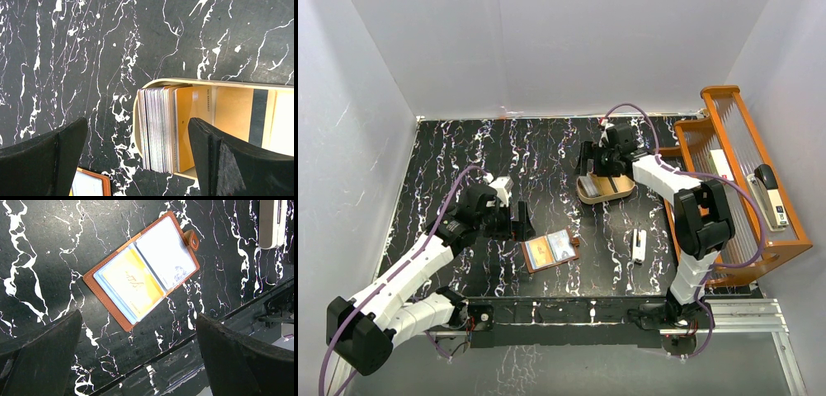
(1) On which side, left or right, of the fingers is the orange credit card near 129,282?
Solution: left
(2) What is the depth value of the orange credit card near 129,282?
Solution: 0.265 meters
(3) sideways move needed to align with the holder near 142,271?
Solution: 0.005 meters right
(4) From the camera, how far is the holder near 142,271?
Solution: 0.271 meters
